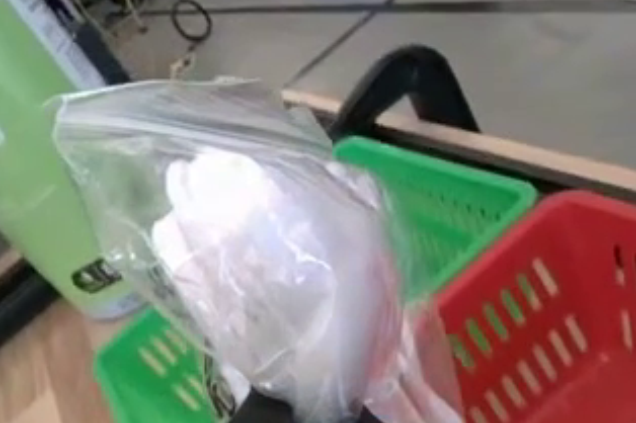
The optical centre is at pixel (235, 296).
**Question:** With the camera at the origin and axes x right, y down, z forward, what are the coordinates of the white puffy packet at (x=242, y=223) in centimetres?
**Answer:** (0.1, -1.1, 10.0)

